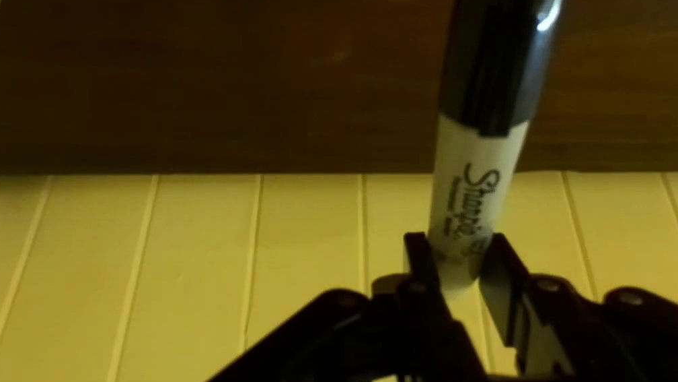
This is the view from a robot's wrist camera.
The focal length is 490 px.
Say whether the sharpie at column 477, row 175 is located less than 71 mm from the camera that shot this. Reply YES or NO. NO
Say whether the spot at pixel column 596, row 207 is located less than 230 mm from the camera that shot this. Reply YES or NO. NO
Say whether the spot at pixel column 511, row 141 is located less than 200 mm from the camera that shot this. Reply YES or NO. YES
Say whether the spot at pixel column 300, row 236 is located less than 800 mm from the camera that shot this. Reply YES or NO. YES
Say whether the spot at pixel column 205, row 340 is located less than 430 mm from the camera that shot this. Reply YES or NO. YES
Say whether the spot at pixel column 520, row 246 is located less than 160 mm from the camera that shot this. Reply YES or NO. NO
